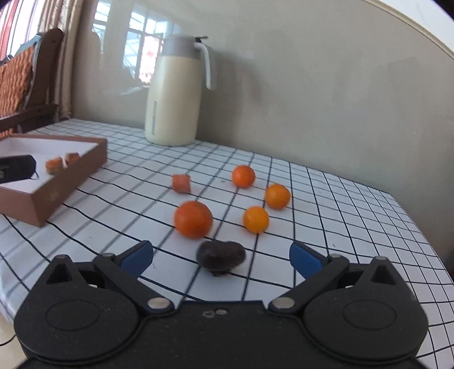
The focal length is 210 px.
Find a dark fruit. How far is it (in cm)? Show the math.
Pixel: (218, 257)
Opposite edges: (196, 258), (245, 258)
Span in pixels = 245 − 196 = 49 px
Actual span ≈ 4.4 cm
Distance = focal length × actual span / span in pixels = 210 × 4.4 / 49 = 18.9 cm
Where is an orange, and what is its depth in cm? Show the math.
Pixel: (193, 219)
Opposite edges: (175, 210), (210, 228)
Span in pixels = √((210 − 175)² + (228 − 210)²) = 39 px
Actual span ≈ 4.2 cm
Distance = focal length × actual span / span in pixels = 210 × 4.2 / 39 = 22.6 cm
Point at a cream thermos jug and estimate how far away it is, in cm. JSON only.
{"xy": [175, 86], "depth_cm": 42.9}
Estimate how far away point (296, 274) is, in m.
0.20
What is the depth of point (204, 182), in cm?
35.8
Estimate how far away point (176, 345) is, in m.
0.04
